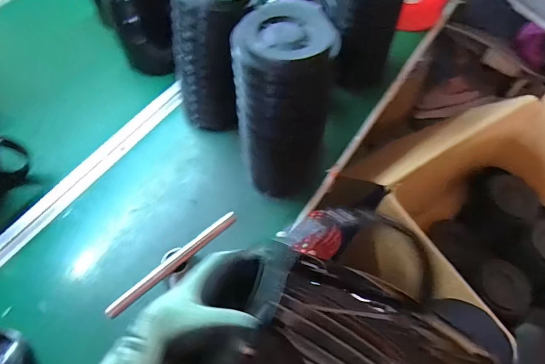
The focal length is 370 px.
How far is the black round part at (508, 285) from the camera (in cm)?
86.9
